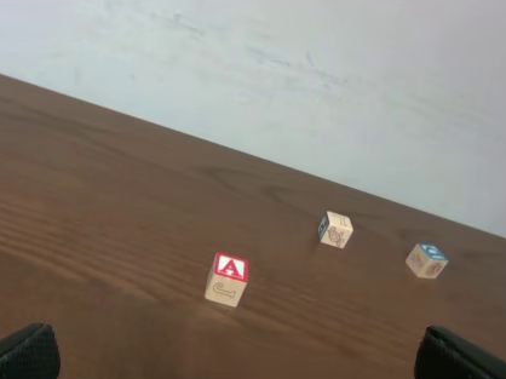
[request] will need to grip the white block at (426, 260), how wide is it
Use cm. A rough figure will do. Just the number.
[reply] 4
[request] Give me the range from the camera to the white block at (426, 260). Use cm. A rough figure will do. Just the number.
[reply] 46
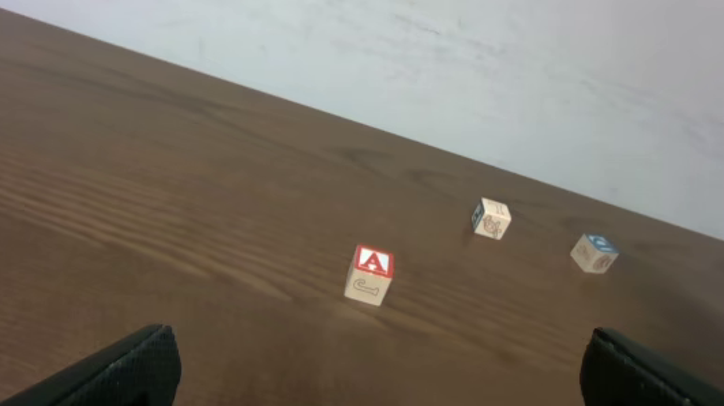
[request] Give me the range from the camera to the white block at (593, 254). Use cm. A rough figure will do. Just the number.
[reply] 46
